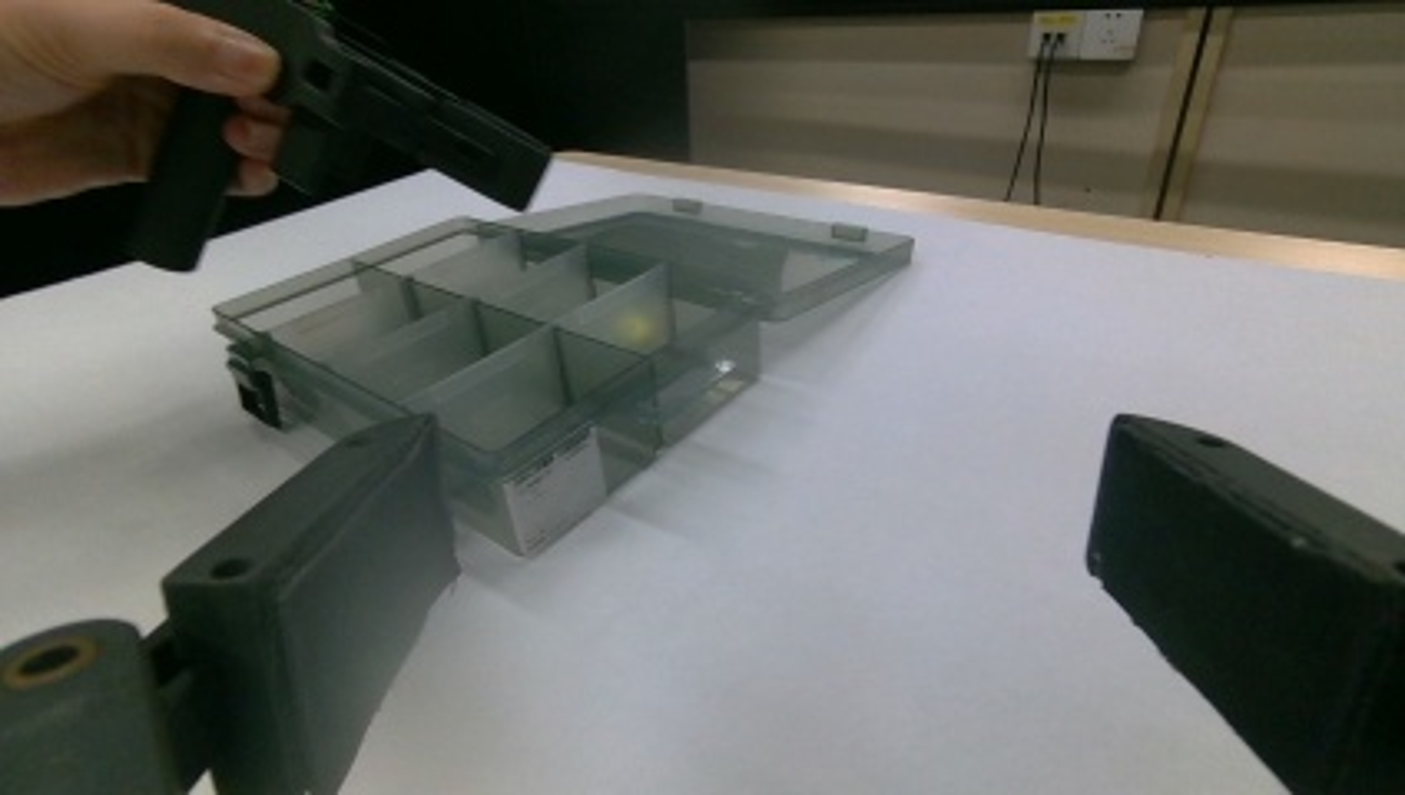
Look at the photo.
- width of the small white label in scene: 0.03 m
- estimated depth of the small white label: 0.21 m
